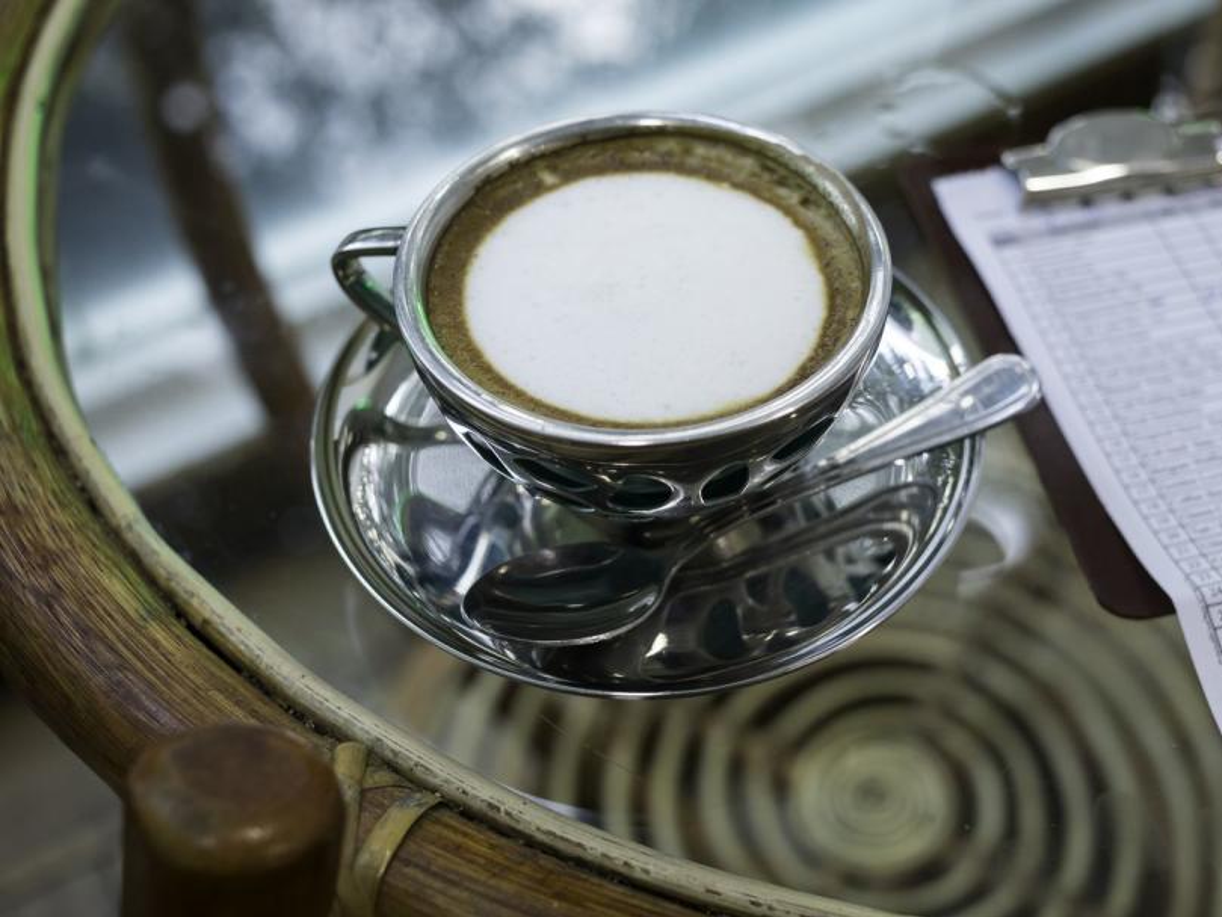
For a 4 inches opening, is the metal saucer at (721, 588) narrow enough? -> no
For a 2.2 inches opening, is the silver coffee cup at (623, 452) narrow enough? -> no
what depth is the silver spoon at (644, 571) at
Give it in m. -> 0.474 metres
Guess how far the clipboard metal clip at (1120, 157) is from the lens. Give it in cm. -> 56.5 centimetres
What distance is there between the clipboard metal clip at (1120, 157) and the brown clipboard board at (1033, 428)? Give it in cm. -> 9.6 centimetres
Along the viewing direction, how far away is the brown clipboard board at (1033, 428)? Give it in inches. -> 20.1 inches
